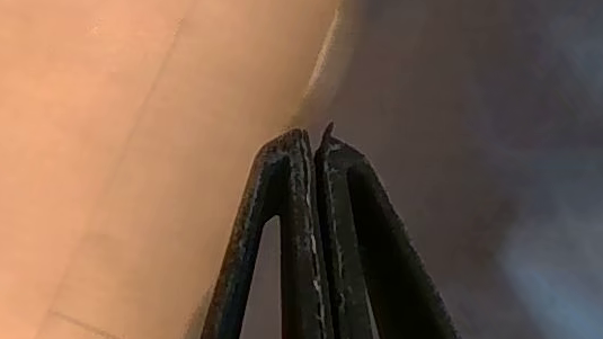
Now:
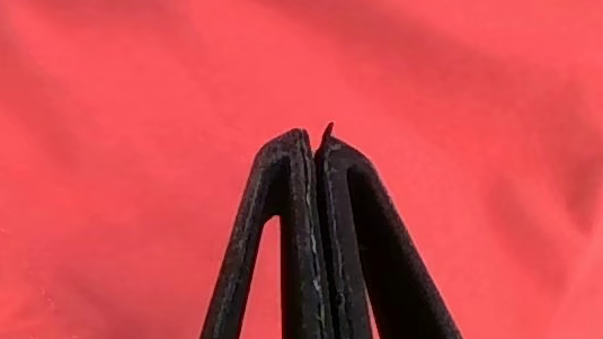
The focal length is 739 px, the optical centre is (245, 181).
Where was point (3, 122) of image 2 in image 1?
out of view
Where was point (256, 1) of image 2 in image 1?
out of view
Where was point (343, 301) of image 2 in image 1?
on the gripper
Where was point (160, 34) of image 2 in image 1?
out of view
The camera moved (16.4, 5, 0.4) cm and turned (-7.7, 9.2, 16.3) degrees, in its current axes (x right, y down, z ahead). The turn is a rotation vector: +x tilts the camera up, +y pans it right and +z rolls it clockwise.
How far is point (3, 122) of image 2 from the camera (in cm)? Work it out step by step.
Match in image 1: out of view, so can't triangulate
Estimated depth ≈ 14.3 cm
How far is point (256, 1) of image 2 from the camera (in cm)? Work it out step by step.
Match in image 1: out of view, so can't triangulate
Estimated depth ≈ 14.9 cm
